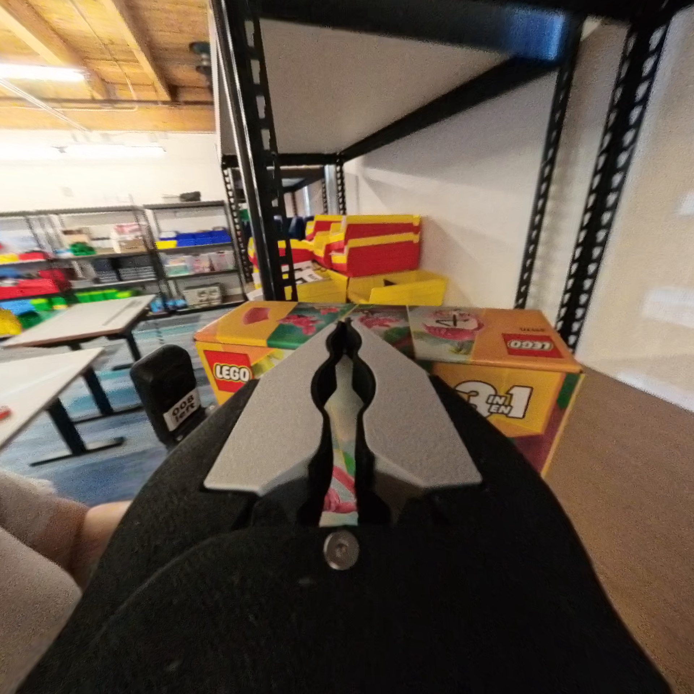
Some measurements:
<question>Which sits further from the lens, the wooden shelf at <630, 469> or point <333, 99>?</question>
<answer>Point <333, 99></answer>
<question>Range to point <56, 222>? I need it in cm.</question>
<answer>469.7 centimeters</answer>
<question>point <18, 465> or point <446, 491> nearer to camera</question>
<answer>Point <446, 491></answer>
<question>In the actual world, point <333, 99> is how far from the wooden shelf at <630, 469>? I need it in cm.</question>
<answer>96.8 centimeters</answer>
